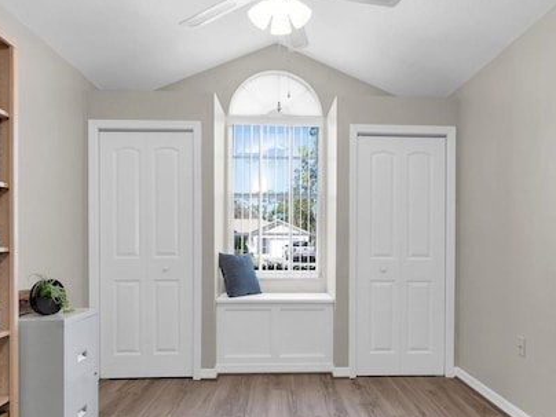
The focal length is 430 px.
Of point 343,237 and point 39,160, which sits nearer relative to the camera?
point 39,160

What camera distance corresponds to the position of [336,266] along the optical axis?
360 cm

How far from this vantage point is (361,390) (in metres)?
3.21

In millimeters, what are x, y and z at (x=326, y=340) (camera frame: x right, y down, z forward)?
(431, 1151, 3623)

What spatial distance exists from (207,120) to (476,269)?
2513 millimetres

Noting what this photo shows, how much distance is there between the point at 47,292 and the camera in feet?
7.33

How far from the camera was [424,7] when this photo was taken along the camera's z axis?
2.83 meters

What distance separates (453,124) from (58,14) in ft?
9.90

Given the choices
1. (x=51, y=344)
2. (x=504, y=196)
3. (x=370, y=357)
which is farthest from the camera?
(x=370, y=357)

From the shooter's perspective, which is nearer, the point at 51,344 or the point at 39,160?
the point at 51,344

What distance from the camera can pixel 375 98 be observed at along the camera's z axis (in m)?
3.70

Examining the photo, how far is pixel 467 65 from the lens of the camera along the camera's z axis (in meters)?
3.30

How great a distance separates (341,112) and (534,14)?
1563 mm

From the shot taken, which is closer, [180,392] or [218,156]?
[180,392]

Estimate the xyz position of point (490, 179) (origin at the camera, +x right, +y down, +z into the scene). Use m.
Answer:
(1.58, -0.21, 3.07)

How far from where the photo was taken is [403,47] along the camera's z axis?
3.35 meters

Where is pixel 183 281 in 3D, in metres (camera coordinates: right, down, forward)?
(-0.77, 0.62, 3.62)

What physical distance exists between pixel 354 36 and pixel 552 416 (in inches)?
118

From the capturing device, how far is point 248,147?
4.41 m

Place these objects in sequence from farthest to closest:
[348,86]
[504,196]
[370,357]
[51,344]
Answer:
[348,86] → [370,357] → [504,196] → [51,344]

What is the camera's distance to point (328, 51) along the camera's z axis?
3975 millimetres

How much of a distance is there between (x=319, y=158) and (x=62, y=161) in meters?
2.25

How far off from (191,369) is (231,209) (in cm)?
155
